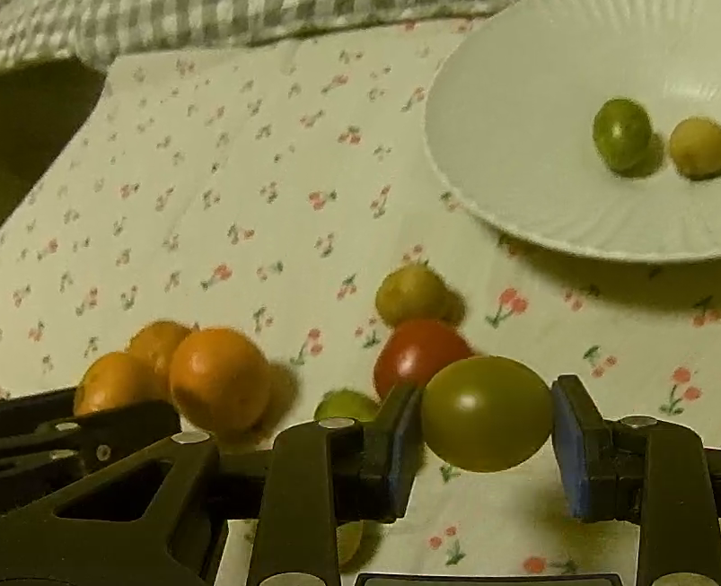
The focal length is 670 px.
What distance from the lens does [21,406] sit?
21.5 centimetres

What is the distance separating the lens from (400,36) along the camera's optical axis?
0.42 metres

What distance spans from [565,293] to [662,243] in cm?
5.0

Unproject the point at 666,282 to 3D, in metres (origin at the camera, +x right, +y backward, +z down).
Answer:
(0.116, -0.237, -0.003)

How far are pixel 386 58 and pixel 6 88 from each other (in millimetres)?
512

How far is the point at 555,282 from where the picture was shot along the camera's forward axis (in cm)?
25.8

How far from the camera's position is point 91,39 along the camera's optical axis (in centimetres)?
55.6

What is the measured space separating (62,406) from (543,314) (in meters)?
0.18

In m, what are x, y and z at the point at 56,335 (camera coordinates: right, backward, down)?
(-0.175, -0.355, 0.026)

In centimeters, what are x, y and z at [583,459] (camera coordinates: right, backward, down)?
(3.4, -9.8, 2.7)

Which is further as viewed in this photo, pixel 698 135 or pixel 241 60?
pixel 241 60

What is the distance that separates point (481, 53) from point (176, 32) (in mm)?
301

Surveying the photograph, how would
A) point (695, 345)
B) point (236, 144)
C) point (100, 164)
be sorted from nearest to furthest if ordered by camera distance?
point (695, 345)
point (236, 144)
point (100, 164)

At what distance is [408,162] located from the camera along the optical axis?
32.9 cm

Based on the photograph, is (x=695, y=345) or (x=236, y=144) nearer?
(x=695, y=345)

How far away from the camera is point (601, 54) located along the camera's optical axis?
31.5 cm

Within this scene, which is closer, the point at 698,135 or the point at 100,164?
the point at 698,135

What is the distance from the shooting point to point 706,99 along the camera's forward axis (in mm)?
284

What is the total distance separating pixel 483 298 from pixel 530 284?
0.02 m

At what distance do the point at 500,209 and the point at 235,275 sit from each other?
0.479 ft

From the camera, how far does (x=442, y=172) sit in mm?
263

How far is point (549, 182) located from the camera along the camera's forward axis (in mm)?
274

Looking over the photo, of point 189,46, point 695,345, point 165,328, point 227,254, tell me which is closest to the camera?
point 695,345
